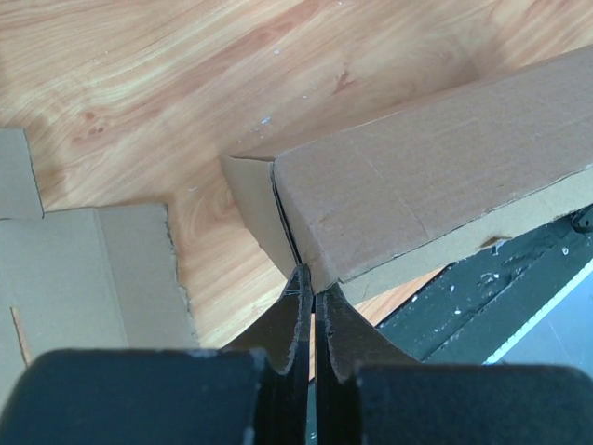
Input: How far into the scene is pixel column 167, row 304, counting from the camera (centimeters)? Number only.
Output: 31.7
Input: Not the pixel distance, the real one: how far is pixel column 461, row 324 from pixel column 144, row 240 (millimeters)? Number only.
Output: 312
